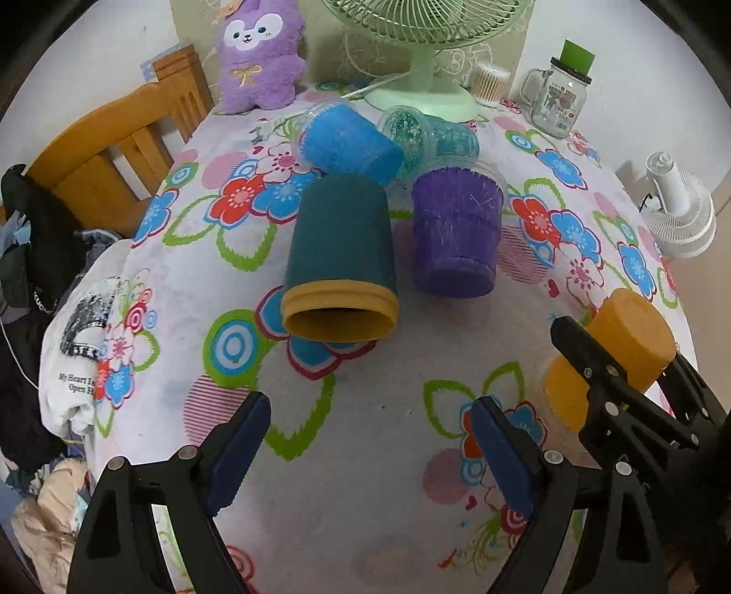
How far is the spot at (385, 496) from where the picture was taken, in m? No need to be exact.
around 0.15 m
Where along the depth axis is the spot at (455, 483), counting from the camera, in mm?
around 150 mm
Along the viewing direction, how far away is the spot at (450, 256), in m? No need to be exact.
around 0.15 m
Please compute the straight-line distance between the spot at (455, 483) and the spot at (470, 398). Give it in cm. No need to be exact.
around 6 cm
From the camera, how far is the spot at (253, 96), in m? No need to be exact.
around 0.29 m
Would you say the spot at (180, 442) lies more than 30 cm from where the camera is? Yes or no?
no
